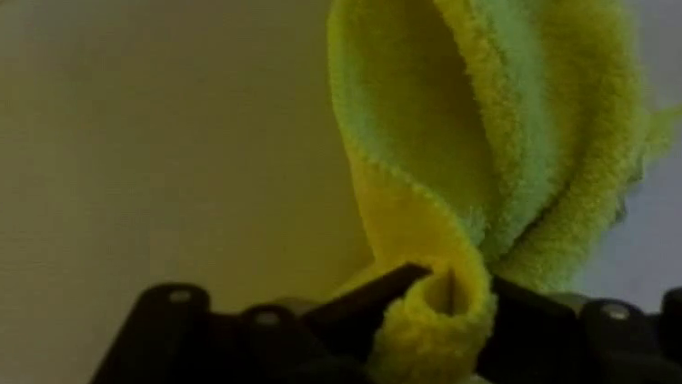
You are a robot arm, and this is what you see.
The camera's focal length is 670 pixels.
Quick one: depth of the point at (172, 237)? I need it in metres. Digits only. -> 0.219
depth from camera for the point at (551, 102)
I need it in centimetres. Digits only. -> 18.1
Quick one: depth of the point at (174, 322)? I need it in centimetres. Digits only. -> 11.5
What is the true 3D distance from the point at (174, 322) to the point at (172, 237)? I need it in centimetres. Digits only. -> 10.8
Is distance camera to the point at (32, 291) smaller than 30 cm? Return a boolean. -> True
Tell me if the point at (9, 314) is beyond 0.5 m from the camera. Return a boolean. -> False
